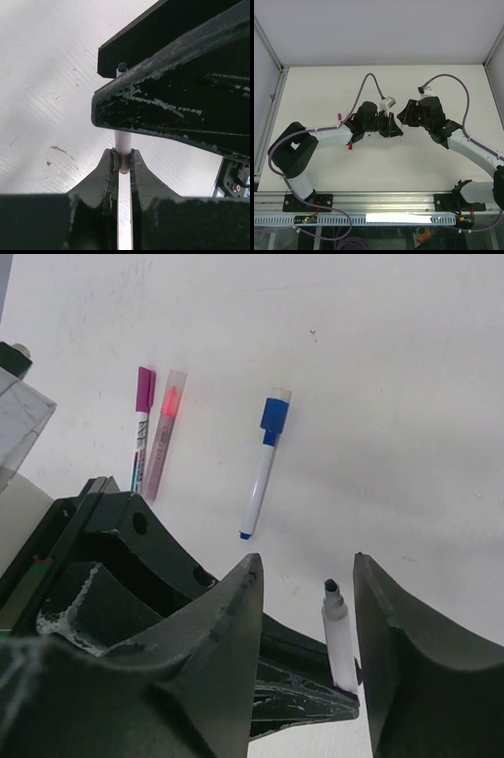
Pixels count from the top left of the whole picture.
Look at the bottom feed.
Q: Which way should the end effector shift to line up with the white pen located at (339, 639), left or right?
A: right
